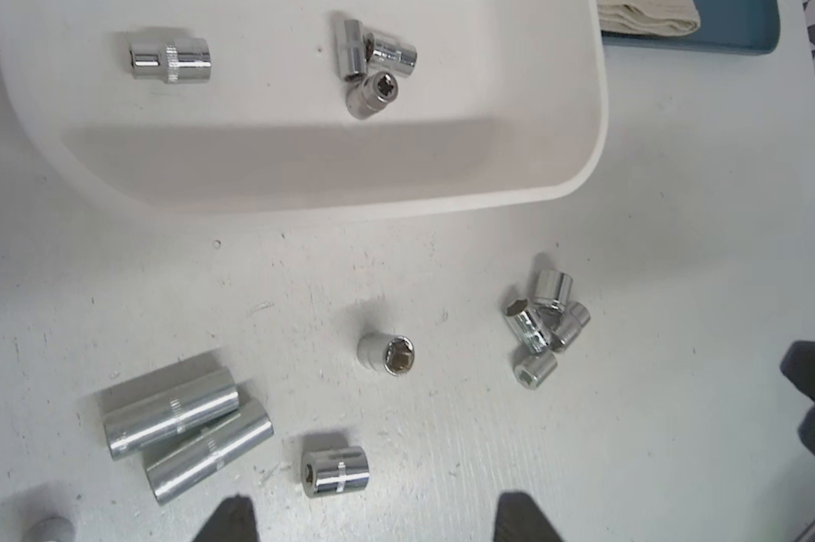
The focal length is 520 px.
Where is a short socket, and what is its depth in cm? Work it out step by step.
Location: (371, 94)
Opposite edges: (348, 108), (396, 79)
Span in the image = √((396 - 348)² + (108 - 79)²) = 56 px
Physical span ≈ 2.7 cm
Distance = focal length × physical span / span in the image = 520 × 2.7 / 56 = 25.1 cm
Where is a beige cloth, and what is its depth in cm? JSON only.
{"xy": [644, 1], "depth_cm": 34.7}
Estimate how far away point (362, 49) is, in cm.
26.3
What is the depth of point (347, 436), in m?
0.243
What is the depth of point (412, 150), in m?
0.284
